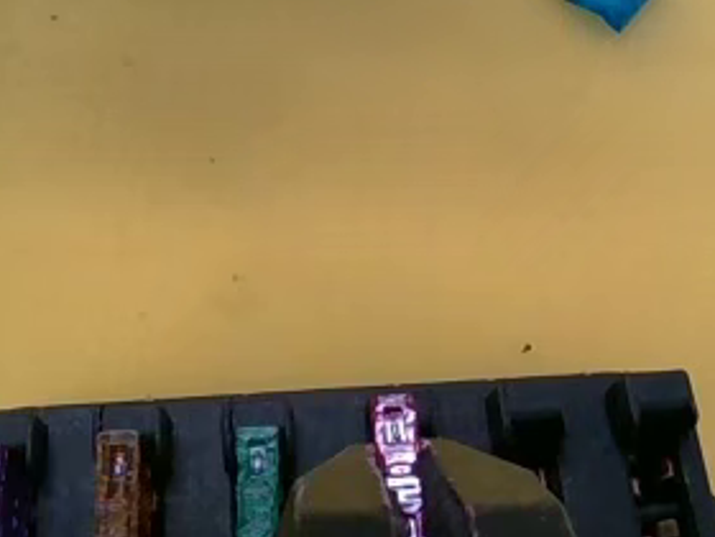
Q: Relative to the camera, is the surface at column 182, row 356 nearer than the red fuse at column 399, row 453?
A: No
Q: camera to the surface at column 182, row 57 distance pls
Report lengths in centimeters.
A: 17.8 cm
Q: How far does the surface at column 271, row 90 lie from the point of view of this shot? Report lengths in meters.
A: 0.176 m
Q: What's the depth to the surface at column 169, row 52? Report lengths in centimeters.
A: 17.9 cm
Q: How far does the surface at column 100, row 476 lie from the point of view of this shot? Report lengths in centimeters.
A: 11.6 cm
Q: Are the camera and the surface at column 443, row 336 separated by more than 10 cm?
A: Yes
